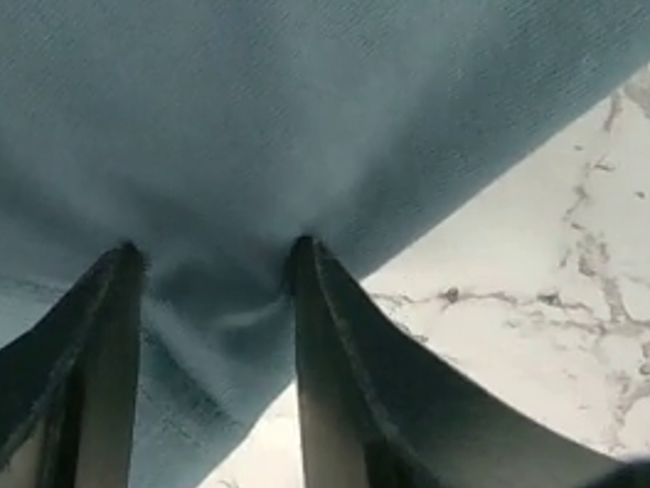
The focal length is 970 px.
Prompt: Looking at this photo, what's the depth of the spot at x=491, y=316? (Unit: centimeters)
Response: Approximately 16.6 cm.

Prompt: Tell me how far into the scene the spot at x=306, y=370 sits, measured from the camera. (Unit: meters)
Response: Looks like 0.127 m.

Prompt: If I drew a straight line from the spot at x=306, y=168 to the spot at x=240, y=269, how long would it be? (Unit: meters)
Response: The distance is about 0.023 m.

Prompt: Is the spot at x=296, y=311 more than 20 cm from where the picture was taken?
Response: No

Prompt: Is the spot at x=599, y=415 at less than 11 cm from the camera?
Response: No

